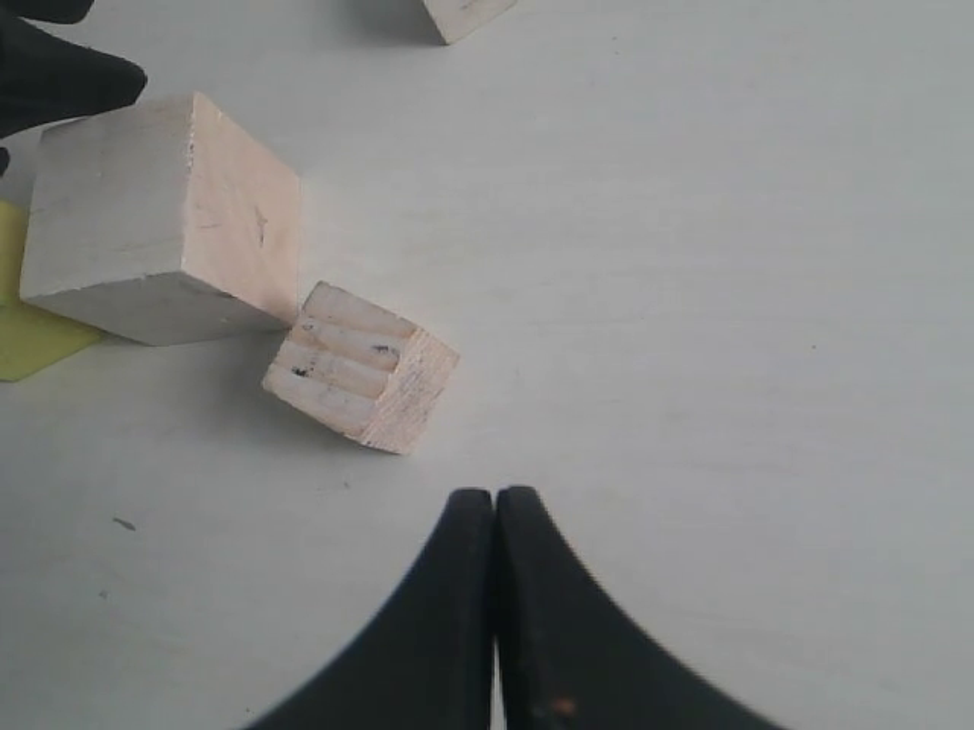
vertical offset, wrist-cam image, gripper line to the largest pale wood cube at <163, 239>
Roughly is fine. 7mm up relative to the gripper axis.
Does the smallest pale cube at <359, 368> lie closer than 300mm to the tips of the claw? Write 1 for yes and 0 for no. 1
How far to the left or right of where the gripper is pointing is the largest pale wood cube at <163, 239>? Roughly is fine. 123mm left to line up with the largest pale wood cube at <163, 239>.
What lateral correction lines the TCP up with the yellow cube at <38, 338>? Roughly is fine. About 220mm left, I think.
With 420mm more along my pointing direction, would I still be short of the largest pale wood cube at <163, 239>? Write 1 for yes and 0 for no. 0
